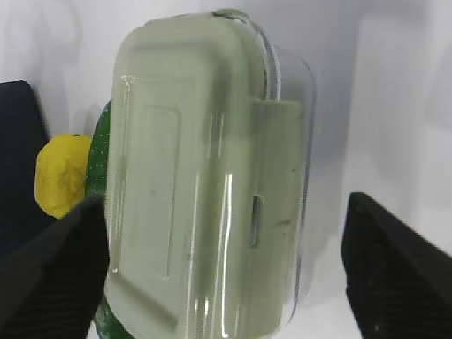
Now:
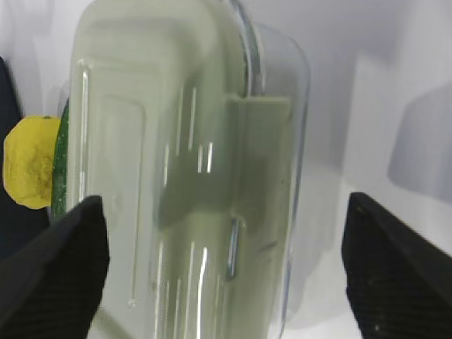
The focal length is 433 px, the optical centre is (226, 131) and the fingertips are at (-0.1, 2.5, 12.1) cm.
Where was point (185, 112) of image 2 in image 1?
[216, 115]
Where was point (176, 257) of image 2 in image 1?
[208, 230]
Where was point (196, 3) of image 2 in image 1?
[225, 28]
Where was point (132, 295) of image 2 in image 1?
[166, 272]
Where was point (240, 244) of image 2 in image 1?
[260, 218]
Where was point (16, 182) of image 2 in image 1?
[47, 194]
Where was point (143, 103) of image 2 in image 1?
[179, 109]
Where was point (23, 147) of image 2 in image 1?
[55, 161]
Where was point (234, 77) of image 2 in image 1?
[256, 84]
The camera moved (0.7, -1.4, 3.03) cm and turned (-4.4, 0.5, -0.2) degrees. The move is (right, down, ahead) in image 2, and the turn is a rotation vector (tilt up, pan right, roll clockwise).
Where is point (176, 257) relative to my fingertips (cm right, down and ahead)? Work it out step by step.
In image 1: (208, 230)
Lens distortion: small
With the camera's turn undone = (208, 230) rotated by (4.4, -0.5, 0.2) degrees = (204, 196)
Parallax in y = 196 - 257 = -61 px
Pixels from centre = 196 - 131 = 65 px
Depth = (focal length * move down - pixels from centre * move ahead) / parallax = (433 * (-1.4) - 65 * 3.03) / (-61) = (-606.2 - 196.95) / (-61) = -803.15 / (-61) = 13.2 cm
Right of the camera = (x - centre x) * depth / focal length = (176 - 226) * 13.2 / 433 = -1.5 cm
Down from the camera = (y - centre y) * depth / focal length = (257 - 131) * 13.2 / 433 = 3.8 cm
Offset = (right, down, depth) - fingertips = (-1.5, 3.8, 13.2) - (-0.1, 2.5, 12.1) = (-1.4, 1.3, 1.1) cm
Between the fingers? maybe
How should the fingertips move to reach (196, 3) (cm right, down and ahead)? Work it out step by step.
In image 1: (225, 28)
Lens distortion: small
With the camera's turn undone = (225, 28) rotated by (4.4, -0.5, 0.2) degrees = (222, -8)
Parallax in x = 222 - 196 = 26 px
Pixels from centre = 222 - 226 = -4 px
Depth = (focal length * move right - pixels from centre * move ahead) / parallax = (433 * 0.7 - (-4) * 3.03) / 26 = (303.1 - (-12.12)) / 26 = 315.22 / 26 = 12.1 cm
Right of the camera = (x - centre x) * depth / focal length = (196 - 226) * 12.1 / 433 = -0.8 cm
Down from the camera = (y - centre y) * depth / focal length = (3 - 131) * 12.1 / 433 = -3.6 cm
Offset = (right, down, depth) - fingertips = (-0.8, -3.6, 12.1) - (-0.1, 2.5, 12.1) = (-0.7, -6.1, 0.0) cm
Between the fingers? no
